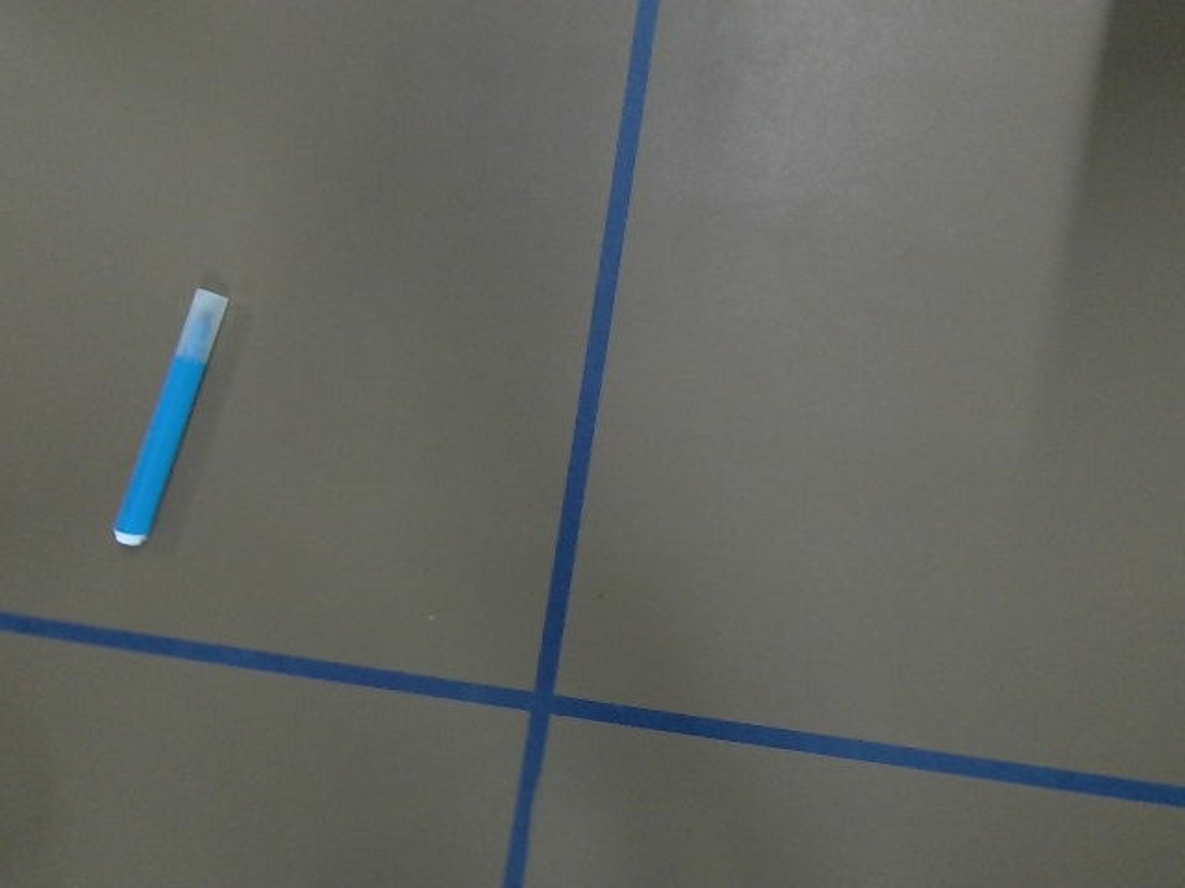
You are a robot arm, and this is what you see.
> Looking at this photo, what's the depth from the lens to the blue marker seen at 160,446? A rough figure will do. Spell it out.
Forty-two centimetres.
